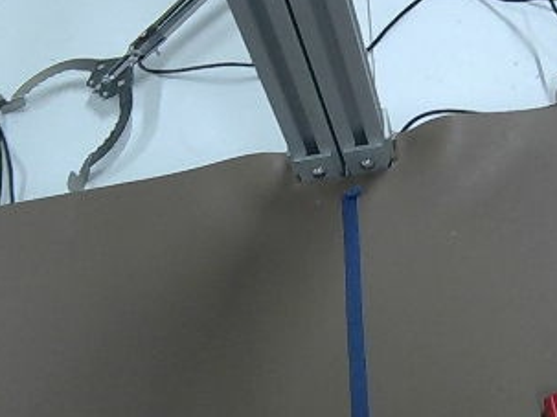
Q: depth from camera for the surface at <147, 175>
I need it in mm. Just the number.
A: 771
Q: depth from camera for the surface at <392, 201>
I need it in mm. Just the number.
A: 547
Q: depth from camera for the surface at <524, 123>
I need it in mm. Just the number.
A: 552
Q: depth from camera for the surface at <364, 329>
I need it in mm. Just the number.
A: 499
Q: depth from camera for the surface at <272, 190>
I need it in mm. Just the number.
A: 579
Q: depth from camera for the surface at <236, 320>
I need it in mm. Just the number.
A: 529
